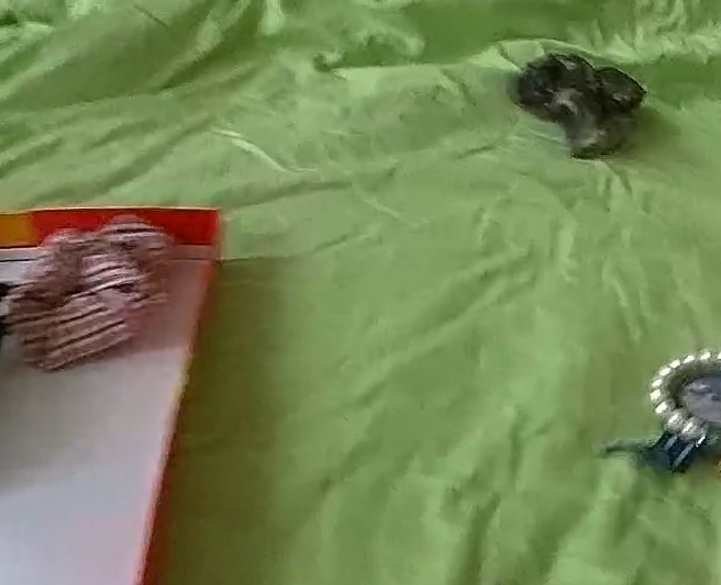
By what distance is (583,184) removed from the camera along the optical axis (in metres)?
0.43

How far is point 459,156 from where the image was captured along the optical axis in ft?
1.47

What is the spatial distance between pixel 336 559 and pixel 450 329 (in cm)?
12.9

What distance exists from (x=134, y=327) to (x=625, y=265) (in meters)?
0.26

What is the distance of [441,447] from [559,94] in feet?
1.00

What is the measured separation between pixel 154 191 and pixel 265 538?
0.833 feet

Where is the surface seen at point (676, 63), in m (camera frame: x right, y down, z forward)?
(0.260, -0.214, 0.519)

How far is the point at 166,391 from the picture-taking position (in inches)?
10.78

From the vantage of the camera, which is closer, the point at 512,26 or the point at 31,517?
the point at 31,517

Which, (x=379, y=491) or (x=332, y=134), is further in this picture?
(x=332, y=134)

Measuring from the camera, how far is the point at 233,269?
346mm

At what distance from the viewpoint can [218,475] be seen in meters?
0.24

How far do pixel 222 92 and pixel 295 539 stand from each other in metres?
0.41

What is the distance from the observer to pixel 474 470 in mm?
250

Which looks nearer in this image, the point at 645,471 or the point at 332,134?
the point at 645,471

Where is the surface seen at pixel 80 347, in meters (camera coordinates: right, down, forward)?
(-0.124, 0.019, 0.280)

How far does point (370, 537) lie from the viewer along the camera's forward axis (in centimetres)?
22.5

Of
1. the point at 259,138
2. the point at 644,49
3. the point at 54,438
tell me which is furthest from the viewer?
the point at 644,49

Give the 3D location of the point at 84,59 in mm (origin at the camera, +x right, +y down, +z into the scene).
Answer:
(-230, -203, 507)

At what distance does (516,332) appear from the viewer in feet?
1.02

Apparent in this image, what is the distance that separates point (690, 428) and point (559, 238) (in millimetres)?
144

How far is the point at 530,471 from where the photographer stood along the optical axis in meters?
0.25

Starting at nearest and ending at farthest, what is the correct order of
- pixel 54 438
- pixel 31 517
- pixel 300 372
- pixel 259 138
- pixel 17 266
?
1. pixel 31 517
2. pixel 54 438
3. pixel 300 372
4. pixel 17 266
5. pixel 259 138
